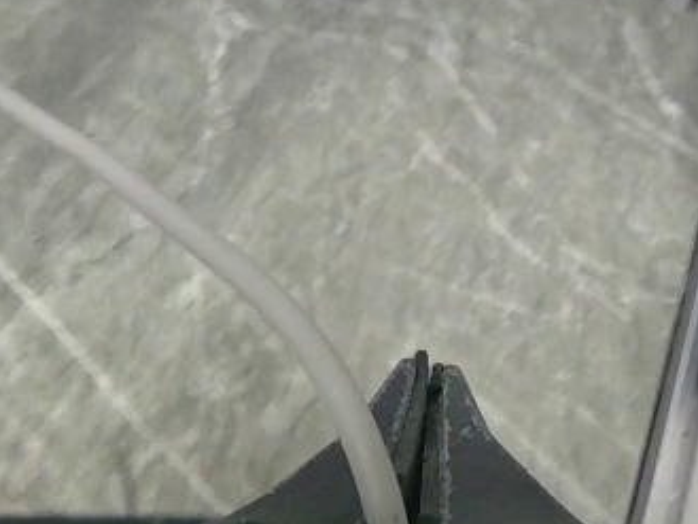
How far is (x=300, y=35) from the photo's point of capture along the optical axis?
1.849ft

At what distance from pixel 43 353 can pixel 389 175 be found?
0.21 metres

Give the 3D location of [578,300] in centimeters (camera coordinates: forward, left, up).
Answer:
(45.8, -13.0, -2.2)

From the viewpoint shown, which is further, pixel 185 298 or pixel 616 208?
pixel 616 208

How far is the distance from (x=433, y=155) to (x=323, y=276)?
0.11m

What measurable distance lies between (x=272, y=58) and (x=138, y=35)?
0.09 metres

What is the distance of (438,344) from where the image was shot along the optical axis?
439 mm

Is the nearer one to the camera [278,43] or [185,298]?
[185,298]

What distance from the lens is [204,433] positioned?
0.41 m

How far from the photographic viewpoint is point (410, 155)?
0.51 metres

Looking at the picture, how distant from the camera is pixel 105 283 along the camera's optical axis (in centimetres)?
45.1

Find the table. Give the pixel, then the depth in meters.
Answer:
[427, 85], 0.545 meters

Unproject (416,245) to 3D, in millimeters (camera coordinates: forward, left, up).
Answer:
(473, -39, 10)

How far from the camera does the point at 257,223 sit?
0.48m

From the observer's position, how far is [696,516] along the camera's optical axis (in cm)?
38.9

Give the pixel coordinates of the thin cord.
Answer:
(147,200)

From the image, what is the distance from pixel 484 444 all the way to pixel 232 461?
31.5cm

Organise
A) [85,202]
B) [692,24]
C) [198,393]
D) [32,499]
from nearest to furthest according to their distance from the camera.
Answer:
1. [32,499]
2. [198,393]
3. [85,202]
4. [692,24]

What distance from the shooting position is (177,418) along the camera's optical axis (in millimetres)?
410
